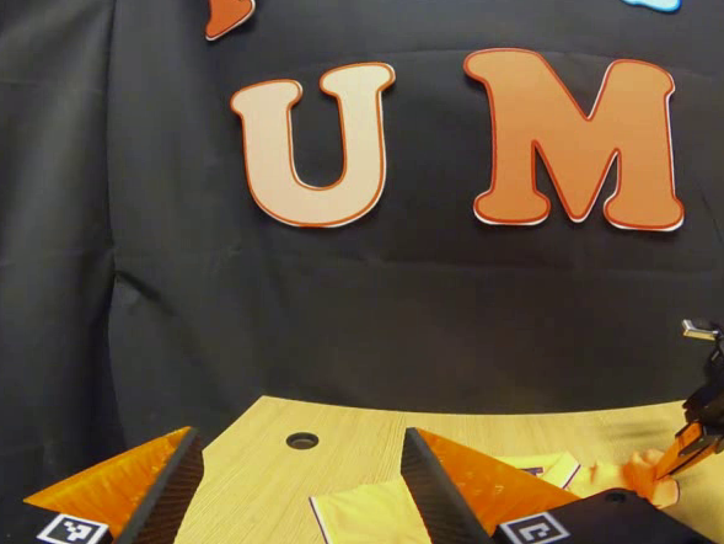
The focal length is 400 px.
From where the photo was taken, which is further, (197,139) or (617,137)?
(197,139)

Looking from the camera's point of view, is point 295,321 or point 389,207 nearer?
point 389,207

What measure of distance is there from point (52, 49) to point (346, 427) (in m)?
1.138

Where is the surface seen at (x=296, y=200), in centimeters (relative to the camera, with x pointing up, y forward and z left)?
(15.1, 70.5, 11.8)

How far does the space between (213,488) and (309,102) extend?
29.48 inches

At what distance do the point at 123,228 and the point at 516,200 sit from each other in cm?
80.3

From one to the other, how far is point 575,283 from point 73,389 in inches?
39.28

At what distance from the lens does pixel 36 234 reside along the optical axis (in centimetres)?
58.0

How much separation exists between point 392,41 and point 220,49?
37.5 centimetres

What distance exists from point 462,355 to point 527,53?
0.608 metres

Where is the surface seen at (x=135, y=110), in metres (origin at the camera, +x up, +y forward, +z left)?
(0.429, 0.725, 0.506)

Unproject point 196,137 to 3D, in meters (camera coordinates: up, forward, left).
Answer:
(0.326, 0.732, 0.342)

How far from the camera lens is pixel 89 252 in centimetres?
71.0

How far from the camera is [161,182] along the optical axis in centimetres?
74.8

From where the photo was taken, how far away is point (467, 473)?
114 mm

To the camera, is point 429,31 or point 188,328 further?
point 188,328

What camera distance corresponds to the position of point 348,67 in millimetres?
620

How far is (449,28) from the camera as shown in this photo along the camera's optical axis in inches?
21.95

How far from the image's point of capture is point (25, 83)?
50.7 centimetres

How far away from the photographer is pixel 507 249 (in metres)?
0.622

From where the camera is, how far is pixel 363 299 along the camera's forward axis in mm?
712
